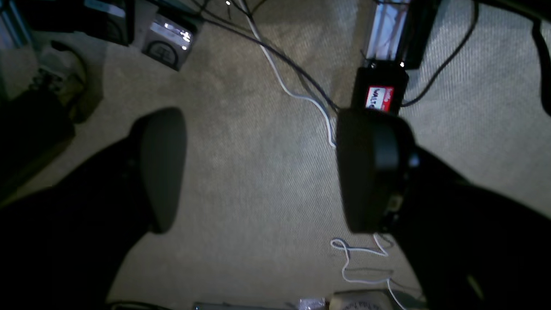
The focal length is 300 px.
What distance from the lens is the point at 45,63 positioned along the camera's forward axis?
70.0cm

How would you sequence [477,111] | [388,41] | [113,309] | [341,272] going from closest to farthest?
[388,41] → [477,111] → [341,272] → [113,309]

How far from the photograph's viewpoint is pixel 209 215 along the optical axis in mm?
1090

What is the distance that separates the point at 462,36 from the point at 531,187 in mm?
574

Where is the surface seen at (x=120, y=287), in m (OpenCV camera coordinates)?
(-0.799, 0.679, 1.533)

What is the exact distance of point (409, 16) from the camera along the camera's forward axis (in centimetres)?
57.6

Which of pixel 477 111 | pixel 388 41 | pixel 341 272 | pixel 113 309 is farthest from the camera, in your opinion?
pixel 113 309

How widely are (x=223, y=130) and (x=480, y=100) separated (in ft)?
2.232

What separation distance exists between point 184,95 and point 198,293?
110.4 cm

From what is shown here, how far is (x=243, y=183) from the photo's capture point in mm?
970

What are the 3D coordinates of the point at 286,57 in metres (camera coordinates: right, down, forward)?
(0.027, -0.232, 0.694)

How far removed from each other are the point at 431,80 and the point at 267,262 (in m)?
0.913

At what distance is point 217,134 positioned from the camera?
0.851 m

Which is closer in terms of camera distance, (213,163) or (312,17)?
(312,17)

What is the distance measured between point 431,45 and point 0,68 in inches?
42.71

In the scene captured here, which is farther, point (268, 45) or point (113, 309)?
point (113, 309)

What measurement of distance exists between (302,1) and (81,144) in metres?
0.786

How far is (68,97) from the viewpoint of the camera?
0.737m

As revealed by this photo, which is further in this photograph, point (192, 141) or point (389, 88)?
point (192, 141)

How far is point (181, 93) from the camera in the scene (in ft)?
2.543

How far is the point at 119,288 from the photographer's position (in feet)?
5.031

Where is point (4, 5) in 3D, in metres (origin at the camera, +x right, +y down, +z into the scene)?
(-0.580, -0.320, 0.597)

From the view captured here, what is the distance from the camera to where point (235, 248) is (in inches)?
47.57
